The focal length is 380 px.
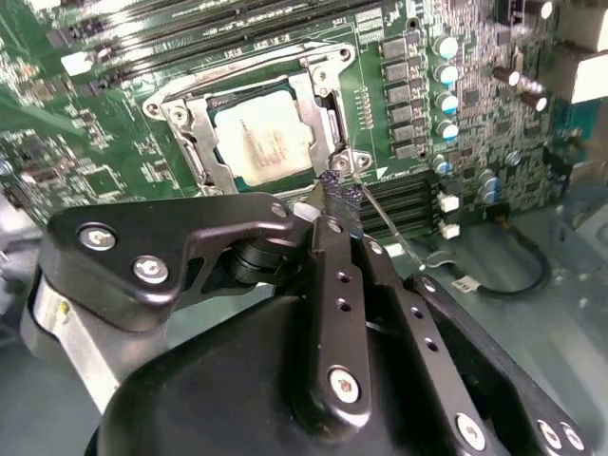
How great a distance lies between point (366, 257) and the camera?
0.375ft

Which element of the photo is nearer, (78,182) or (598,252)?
(598,252)

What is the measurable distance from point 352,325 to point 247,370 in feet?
0.08

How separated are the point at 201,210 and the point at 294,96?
0.10 meters

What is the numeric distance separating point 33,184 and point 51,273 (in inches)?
6.59

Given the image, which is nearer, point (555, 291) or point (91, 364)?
point (91, 364)

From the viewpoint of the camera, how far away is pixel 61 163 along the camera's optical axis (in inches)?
7.64

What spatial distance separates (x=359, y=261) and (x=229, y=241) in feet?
0.14

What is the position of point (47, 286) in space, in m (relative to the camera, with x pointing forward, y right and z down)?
(0.071, -0.048, 0.011)

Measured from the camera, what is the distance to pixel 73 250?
6.6cm

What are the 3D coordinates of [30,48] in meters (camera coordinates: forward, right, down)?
(0.162, -0.118, -0.077)

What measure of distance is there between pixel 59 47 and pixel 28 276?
174mm

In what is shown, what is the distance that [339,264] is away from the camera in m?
0.10

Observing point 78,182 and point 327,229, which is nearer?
point 327,229

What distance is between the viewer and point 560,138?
0.657 ft

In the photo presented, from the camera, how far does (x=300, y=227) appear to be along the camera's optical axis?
4.63 inches

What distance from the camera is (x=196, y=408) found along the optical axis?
0.06 meters

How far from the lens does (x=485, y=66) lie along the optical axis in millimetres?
178

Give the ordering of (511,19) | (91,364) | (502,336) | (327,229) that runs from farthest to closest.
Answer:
(502,336), (511,19), (327,229), (91,364)

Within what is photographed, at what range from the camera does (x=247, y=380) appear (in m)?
0.06

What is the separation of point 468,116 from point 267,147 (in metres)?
0.10

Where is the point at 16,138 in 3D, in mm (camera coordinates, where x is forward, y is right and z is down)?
(185, -142, -44)

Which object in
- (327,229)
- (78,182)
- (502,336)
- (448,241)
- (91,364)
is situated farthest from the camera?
(448,241)
